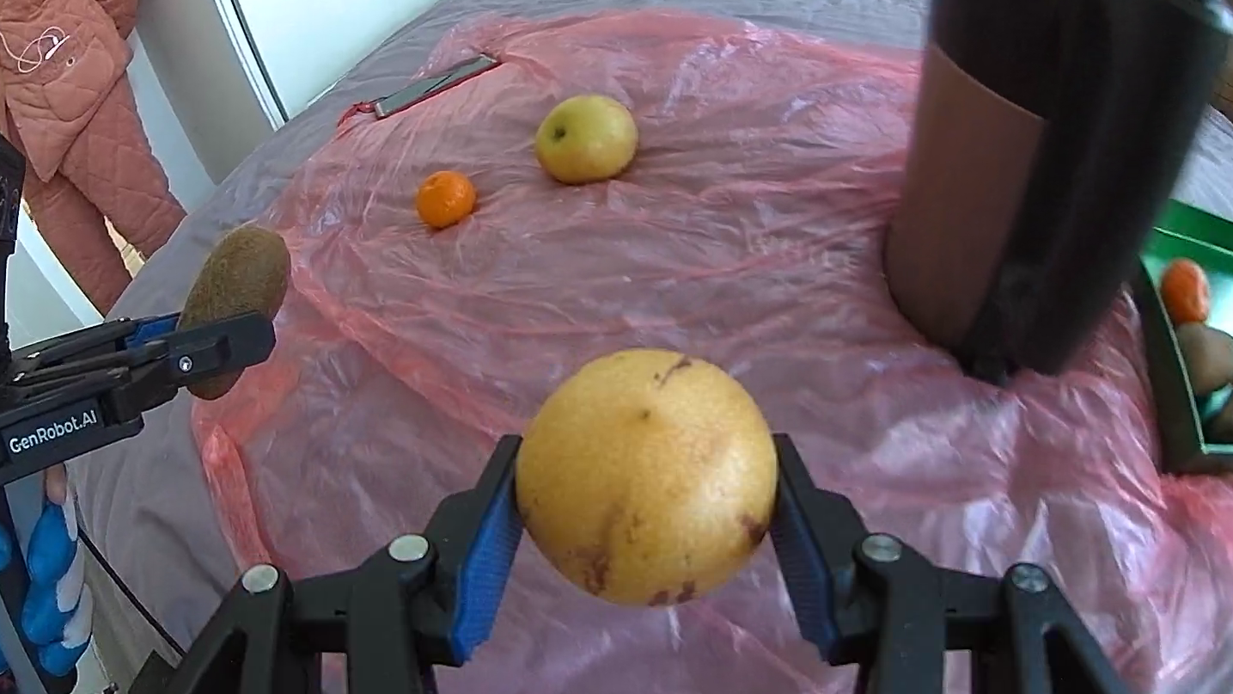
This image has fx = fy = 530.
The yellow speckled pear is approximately 5.1 cm in width.
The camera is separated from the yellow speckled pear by 8.9 cm.
